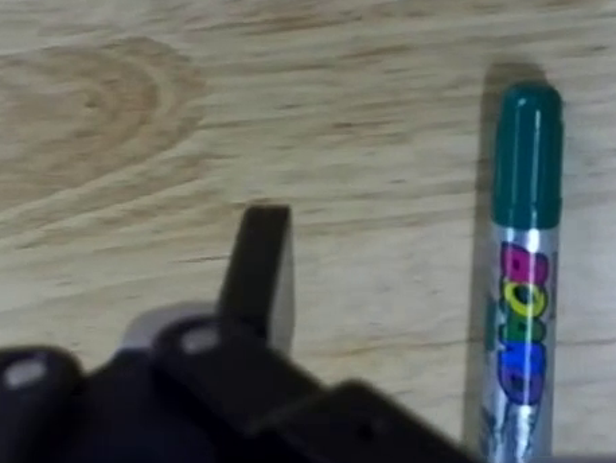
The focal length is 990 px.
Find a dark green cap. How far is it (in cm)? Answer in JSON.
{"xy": [530, 113], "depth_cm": 23.3}
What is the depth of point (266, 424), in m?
0.094
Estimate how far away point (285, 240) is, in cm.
14.4
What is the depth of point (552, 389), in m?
0.253
